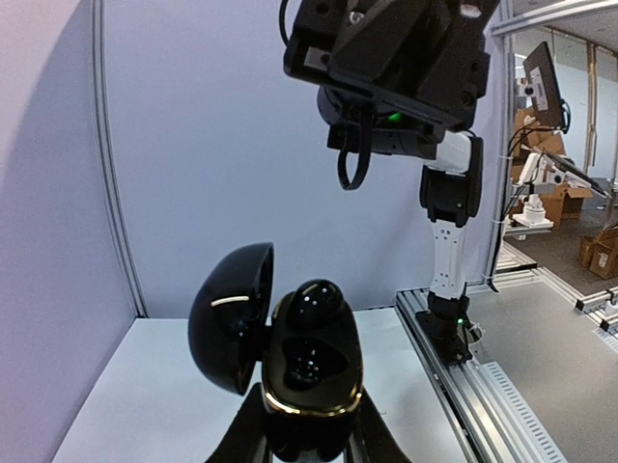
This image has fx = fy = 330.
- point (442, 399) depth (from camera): 51.8 centimeters
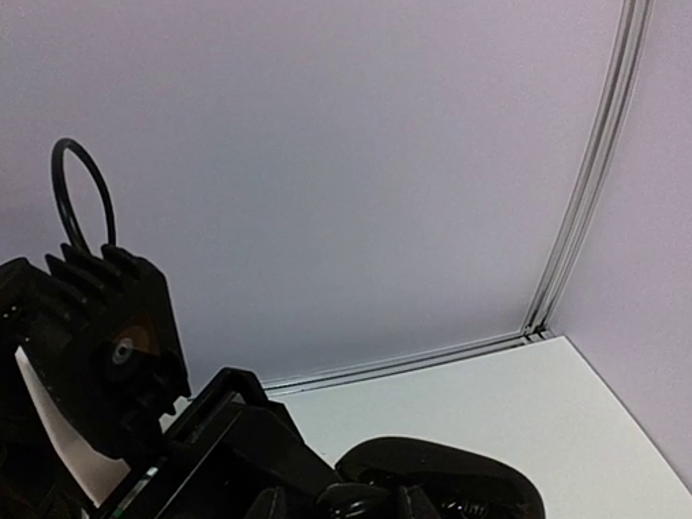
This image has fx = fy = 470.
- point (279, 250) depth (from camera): 53.9 centimeters
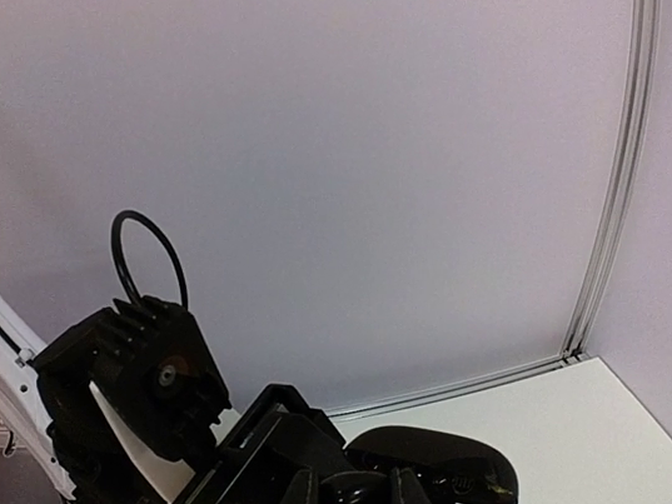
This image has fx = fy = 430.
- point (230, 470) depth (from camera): 14.7 centimeters
